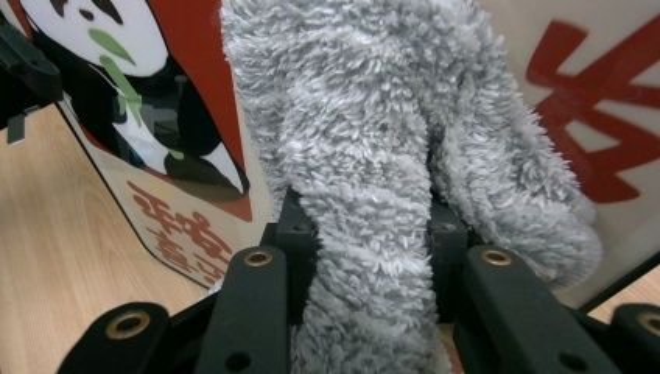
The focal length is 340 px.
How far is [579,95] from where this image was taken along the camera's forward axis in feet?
0.29

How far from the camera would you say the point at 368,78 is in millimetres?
75

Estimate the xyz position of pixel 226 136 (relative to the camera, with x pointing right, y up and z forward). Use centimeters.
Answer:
(-4.8, 2.4, 15.9)

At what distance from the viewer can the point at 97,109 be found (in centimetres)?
19.5

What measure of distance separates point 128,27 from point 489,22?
0.459 ft

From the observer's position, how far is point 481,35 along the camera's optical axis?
0.233 feet

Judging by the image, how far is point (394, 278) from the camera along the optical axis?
7.3cm

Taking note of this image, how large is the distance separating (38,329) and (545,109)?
1.465 ft

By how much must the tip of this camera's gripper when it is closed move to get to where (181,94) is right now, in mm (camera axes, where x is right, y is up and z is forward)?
(-76, 49, 41)

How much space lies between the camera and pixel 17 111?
467 millimetres

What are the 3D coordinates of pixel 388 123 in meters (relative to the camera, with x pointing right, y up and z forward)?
(0.014, 0.014, 0.077)

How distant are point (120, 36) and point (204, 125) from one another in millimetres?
50

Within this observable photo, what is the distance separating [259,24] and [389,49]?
0.103 ft

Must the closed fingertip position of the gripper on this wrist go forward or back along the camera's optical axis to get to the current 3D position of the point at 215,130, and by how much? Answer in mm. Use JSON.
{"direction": "forward", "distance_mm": 47}

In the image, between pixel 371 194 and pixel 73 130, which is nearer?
pixel 371 194

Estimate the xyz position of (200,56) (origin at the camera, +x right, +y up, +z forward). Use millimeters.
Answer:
(-51, 52, 134)

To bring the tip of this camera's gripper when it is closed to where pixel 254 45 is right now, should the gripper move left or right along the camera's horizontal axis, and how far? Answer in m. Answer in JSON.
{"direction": "left", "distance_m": 0.027}

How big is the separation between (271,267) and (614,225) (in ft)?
0.28

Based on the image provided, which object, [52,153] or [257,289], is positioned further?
[52,153]

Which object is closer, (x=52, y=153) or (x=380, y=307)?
(x=380, y=307)

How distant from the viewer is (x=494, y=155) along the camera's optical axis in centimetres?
8.1

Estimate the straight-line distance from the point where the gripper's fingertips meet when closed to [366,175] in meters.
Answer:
0.04

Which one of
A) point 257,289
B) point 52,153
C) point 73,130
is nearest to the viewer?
point 257,289

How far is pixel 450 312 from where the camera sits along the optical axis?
80 mm

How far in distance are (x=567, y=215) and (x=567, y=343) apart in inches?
1.72

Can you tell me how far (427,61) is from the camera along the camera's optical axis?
7.3cm

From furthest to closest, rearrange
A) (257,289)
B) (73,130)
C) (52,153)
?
(52,153) > (73,130) > (257,289)
